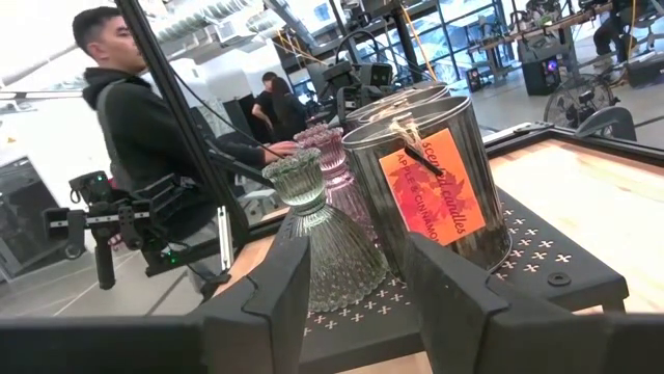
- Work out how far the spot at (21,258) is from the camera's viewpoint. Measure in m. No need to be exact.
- Somewhere near 4.63 meters.
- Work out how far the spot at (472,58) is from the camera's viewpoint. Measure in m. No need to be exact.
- Somewhere near 5.06 meters.
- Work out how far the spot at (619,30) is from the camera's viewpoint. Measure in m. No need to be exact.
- Somewhere near 3.99 meters.
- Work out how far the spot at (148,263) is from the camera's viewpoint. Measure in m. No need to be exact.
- Somewhere near 0.86 meters.
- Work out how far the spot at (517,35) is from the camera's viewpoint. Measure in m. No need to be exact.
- Somewhere near 4.76 meters.
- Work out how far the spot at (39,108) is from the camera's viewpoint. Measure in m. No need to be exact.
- Somewhere near 4.30 meters.
